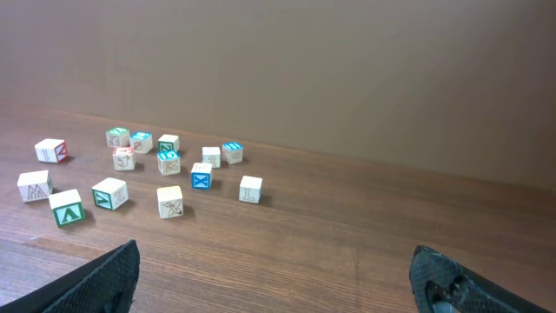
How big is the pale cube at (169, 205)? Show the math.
True size ≈ 4.1 cm
Edges: (168, 186), (171, 217)
Apparent size = √((171 - 168)² + (217 - 186)²) = 31 px
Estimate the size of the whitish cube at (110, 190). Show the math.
True size ≈ 4.3 cm
Edges: (110, 177), (110, 209)
Apparent size = 209 - 177 = 32 px
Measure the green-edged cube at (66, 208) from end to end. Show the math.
True size ≈ 4.0 cm
Edges: (62, 192), (71, 223)
Apparent size = √((71 - 62)² + (223 - 192)²) = 32 px
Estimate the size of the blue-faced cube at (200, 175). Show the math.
True size ≈ 3.9 cm
Edges: (200, 187), (202, 163)
Apparent size = √((202 - 200)² + (187 - 163)²) = 24 px
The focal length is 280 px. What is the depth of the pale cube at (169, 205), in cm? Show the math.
Distance = focal length × true size / apparent size = 280 × 4.1 / 31 = 37.0 cm
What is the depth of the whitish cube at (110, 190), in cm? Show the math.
Distance = focal length × true size / apparent size = 280 × 4.3 / 32 = 37.6 cm
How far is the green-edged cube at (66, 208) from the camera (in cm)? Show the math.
Distance = focal length × true size / apparent size = 280 × 4.0 / 32 = 35.0 cm
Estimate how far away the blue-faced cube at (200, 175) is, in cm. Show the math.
Distance = focal length × true size / apparent size = 280 × 3.9 / 24 = 45.5 cm
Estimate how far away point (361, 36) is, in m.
0.527
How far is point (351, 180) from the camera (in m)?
0.534
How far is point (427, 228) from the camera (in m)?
0.426
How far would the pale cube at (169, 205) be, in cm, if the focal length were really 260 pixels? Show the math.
Distance = focal length × true size / apparent size = 260 × 4.1 / 31 = 34.4 cm
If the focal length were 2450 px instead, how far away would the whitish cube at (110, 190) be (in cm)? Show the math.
Distance = focal length × true size / apparent size = 2450 × 4.3 / 32 = 329.2 cm
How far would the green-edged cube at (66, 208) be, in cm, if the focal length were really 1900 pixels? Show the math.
Distance = focal length × true size / apparent size = 1900 × 4.0 / 32 = 237.5 cm
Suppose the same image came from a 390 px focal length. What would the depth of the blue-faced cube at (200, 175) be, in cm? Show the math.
Distance = focal length × true size / apparent size = 390 × 3.9 / 24 = 63.4 cm
